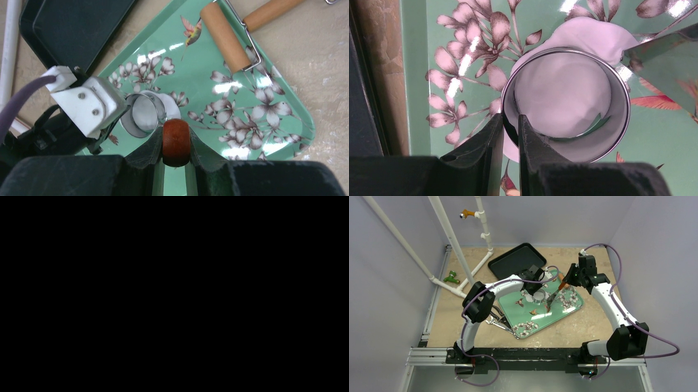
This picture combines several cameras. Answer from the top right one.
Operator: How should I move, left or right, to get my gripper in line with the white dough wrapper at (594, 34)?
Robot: right
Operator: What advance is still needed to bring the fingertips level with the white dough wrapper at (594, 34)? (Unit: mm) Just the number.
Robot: 42
